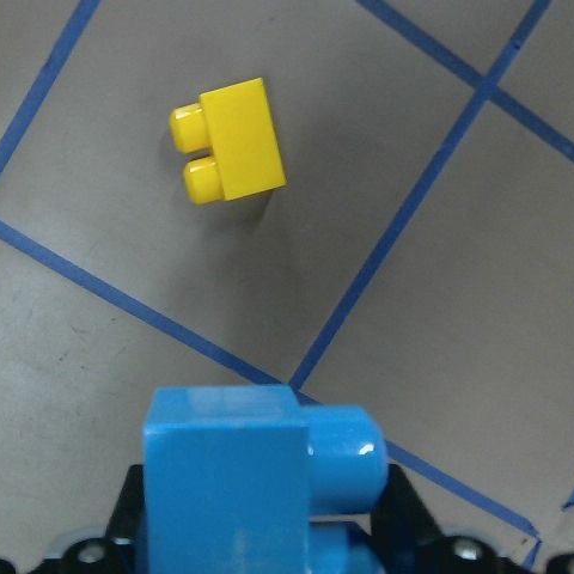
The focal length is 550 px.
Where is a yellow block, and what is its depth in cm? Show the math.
Position in the image: (230, 124)
Edges: (213, 91), (242, 196)
Size in pixels = √((242 - 213)² + (196 - 91)²) = 109 px
Physical size ≈ 6.1 cm
Distance from the camera = focal length × physical size / size in pixels = 550 × 6.1 / 109 = 30.8 cm
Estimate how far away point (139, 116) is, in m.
0.339
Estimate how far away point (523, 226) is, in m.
0.375
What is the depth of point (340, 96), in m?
0.349
